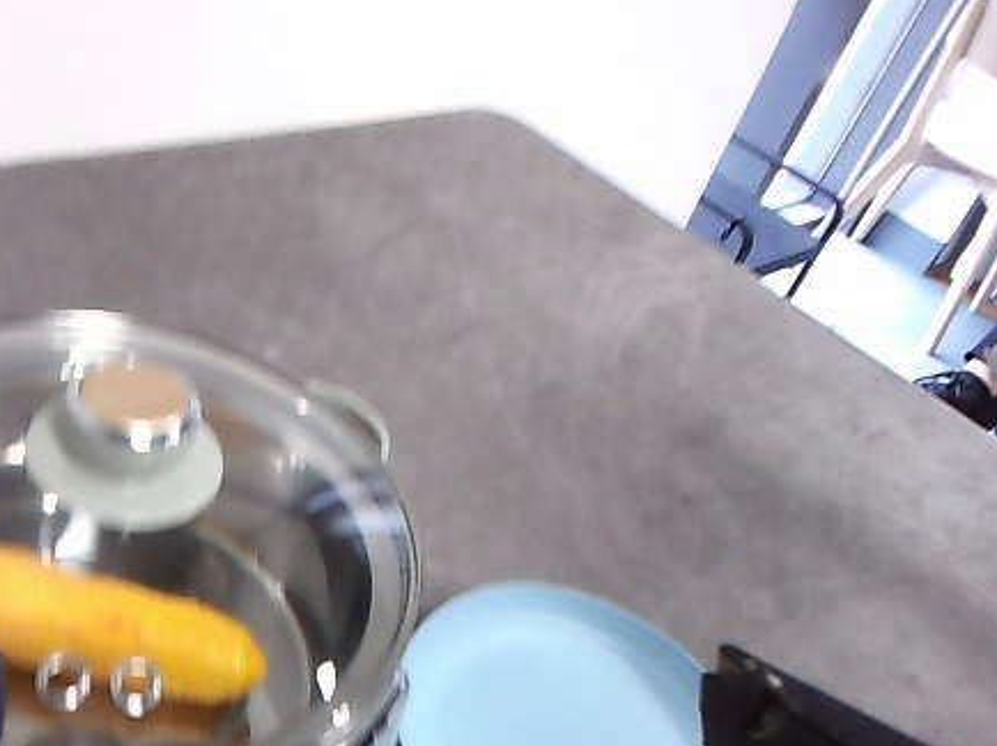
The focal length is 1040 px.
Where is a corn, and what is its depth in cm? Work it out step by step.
Pixel: (24, 609)
Edges: (94, 669), (121, 579)
Apparent size = sqrt((121 - 94)^2 + (669 - 579)^2) = 94 px
True size: about 3.7 cm
Depth = focal length * true size / apparent size = 1040 * 3.7 / 94 = 40.9 cm
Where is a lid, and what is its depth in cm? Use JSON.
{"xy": [109, 444], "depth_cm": 35.8}
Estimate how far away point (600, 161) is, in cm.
146.4
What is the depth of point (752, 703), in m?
0.120
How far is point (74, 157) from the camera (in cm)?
87.0
